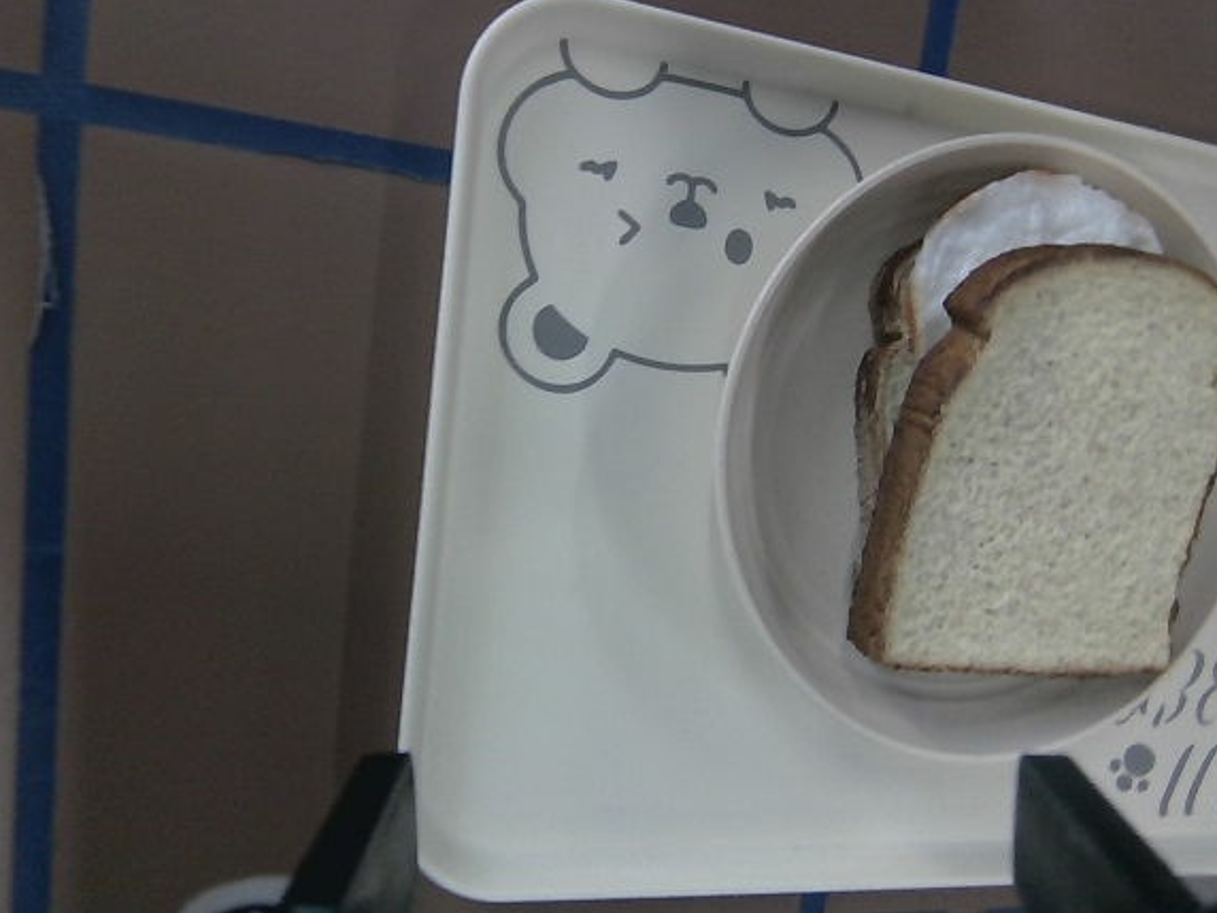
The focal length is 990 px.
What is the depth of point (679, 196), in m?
0.295
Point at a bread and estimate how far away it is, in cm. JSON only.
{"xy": [1062, 430], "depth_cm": 28.9}
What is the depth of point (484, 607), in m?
0.293
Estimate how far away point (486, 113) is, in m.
0.275
